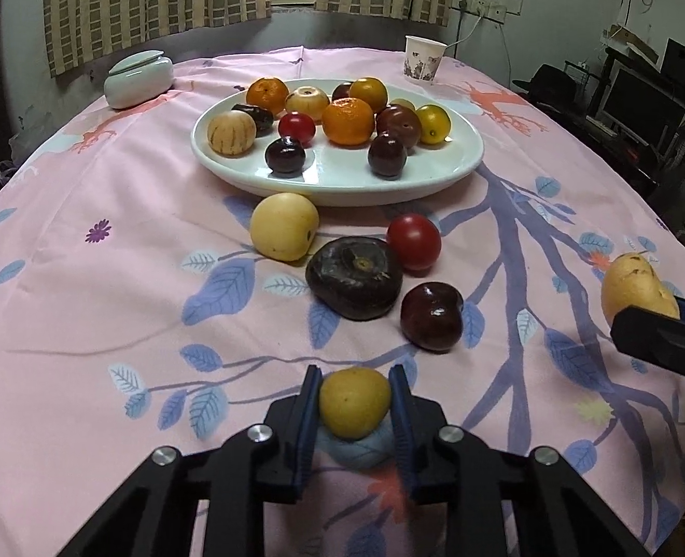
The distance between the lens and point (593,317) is 161 mm.
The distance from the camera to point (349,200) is 186 mm.
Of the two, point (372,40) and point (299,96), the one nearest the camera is point (299,96).
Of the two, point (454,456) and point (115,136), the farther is point (115,136).
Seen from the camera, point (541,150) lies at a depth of 318 mm.
